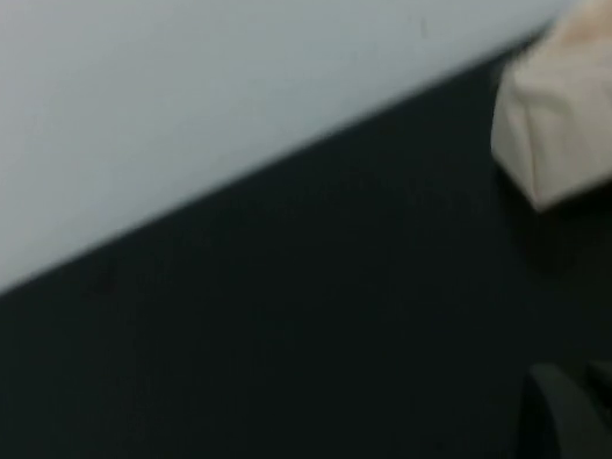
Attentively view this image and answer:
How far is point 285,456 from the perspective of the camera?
0.381 metres

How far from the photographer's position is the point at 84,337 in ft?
1.593

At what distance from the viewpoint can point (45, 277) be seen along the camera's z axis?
542mm

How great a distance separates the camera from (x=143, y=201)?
21.85 inches

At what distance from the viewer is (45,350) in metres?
0.489

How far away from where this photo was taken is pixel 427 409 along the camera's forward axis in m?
0.375

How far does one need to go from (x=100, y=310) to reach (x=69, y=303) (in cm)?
3.1

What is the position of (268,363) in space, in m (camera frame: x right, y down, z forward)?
(-0.023, 0.081, 0.425)

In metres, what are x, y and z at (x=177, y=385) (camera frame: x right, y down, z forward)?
(-0.080, 0.097, 0.434)

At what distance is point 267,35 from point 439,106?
0.459 feet

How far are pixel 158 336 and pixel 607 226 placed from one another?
290 millimetres

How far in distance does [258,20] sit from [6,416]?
320 mm

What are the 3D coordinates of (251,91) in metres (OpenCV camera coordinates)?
(-0.041, -0.105, 0.533)

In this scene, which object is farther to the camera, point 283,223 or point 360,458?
point 283,223

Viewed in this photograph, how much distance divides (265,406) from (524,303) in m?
0.159

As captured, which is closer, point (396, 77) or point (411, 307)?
point (411, 307)

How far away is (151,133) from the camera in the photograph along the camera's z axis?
524mm

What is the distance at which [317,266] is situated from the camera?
0.464 metres

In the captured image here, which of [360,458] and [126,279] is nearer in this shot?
[360,458]

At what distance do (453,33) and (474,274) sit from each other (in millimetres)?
232

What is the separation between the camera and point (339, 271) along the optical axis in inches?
17.96
